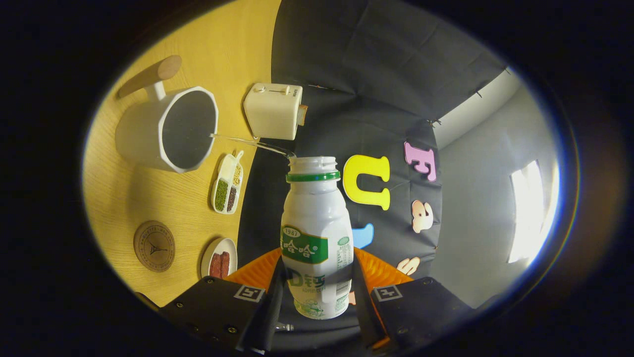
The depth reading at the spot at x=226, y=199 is 0.466 meters.
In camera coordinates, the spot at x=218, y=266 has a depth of 0.344 meters.
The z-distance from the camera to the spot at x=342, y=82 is 1.067 meters.
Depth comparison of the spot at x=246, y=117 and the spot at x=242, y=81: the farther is the spot at x=246, y=117.
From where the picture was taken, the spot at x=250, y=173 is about 0.811 meters away.
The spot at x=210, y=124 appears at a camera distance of 0.155 meters.
